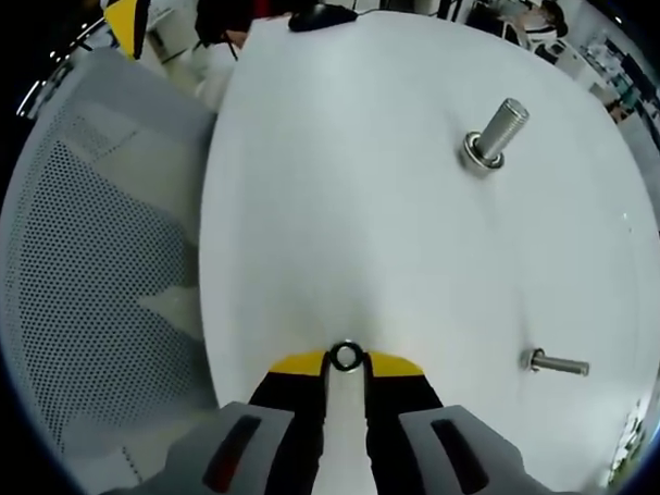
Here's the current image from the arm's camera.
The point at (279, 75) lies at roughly 0.19 meters from the camera.
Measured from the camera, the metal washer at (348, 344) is 0.12 meters away.
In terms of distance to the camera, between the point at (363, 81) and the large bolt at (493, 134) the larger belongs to the point at (363, 81).
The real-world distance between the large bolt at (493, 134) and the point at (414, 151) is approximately 0.06 meters.
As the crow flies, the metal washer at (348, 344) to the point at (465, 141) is 0.16 meters.
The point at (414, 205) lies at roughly 0.14 meters from the camera.
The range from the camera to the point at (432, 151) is 0.15 meters.
